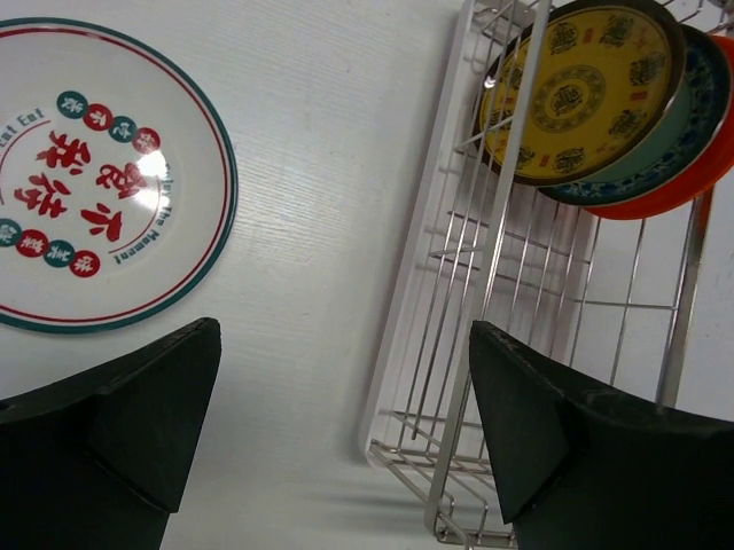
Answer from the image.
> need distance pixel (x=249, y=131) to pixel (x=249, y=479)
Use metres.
Roughly 0.275 metres.
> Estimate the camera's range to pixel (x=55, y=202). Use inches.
Roughly 11.7 inches.
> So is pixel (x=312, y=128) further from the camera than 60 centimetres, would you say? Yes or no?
No.
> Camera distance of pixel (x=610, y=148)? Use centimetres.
Roughly 30.5 centimetres.
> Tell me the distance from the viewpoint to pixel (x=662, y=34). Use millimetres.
Roughly 293 millimetres.
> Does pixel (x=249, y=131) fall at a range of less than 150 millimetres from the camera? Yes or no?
No.
